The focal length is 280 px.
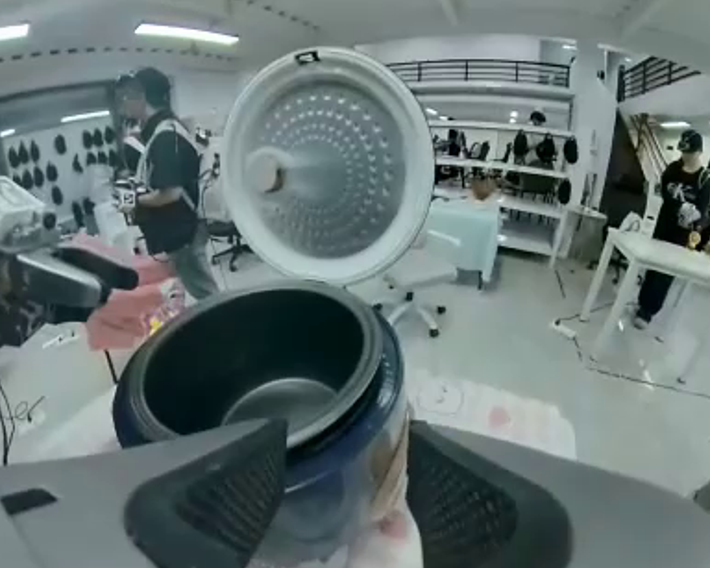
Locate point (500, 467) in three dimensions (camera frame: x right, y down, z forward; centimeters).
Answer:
(4.2, 5.2, 6.6)

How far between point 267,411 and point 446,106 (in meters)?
3.704

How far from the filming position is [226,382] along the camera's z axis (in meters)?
0.327

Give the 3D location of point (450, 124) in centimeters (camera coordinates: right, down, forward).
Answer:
(105.6, -176.5, 279.0)

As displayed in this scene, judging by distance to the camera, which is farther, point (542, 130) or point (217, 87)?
point (217, 87)

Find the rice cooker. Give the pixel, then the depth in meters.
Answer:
(367, 441), 0.172 meters

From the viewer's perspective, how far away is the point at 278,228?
0.359 m

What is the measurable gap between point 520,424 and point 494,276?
94.91 inches

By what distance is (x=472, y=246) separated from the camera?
217.6cm

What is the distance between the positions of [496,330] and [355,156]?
1.890 metres

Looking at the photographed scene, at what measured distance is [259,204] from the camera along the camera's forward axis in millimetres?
355

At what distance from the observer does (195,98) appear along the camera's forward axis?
3.533 metres

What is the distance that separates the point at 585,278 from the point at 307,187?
3217 millimetres

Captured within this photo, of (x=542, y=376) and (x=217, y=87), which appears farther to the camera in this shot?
(x=217, y=87)

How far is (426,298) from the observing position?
220.7cm

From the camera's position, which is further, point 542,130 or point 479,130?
point 479,130

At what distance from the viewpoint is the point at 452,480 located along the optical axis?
76mm

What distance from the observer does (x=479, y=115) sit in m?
2.857
